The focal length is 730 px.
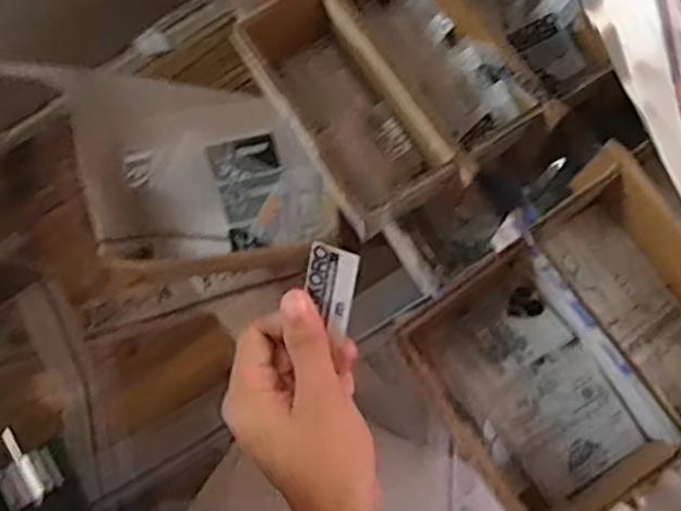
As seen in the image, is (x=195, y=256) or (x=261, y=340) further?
(x=195, y=256)

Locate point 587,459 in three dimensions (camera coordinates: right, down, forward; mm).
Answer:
(156, 128, 448)

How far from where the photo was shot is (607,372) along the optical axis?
45.7 cm

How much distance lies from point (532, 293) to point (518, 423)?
0.280 feet

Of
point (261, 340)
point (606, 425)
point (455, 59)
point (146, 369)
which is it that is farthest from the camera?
point (146, 369)

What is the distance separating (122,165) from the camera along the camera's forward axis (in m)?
0.66

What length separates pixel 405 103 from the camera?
464 millimetres

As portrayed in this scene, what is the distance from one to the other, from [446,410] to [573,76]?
0.804 ft

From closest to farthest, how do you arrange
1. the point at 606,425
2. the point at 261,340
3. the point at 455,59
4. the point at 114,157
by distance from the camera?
the point at 261,340 < the point at 606,425 < the point at 455,59 < the point at 114,157

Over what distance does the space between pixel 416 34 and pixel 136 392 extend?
42.9 centimetres

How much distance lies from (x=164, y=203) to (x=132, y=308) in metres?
0.11

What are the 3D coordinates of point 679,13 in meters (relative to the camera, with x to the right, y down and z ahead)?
(0.145, -0.103, 0.302)

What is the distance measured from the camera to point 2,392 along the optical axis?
72.0cm

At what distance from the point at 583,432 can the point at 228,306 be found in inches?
14.81

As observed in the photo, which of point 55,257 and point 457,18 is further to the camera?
point 55,257

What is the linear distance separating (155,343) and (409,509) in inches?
11.27

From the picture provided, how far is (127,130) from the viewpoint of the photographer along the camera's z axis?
65.6 cm

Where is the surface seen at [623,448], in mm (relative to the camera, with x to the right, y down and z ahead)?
(178, 121, 446)

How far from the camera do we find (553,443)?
44.9 cm

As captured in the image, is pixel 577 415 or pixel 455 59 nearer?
pixel 577 415

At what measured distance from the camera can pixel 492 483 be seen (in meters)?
0.41

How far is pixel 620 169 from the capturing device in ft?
1.43

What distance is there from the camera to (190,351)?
0.72 metres
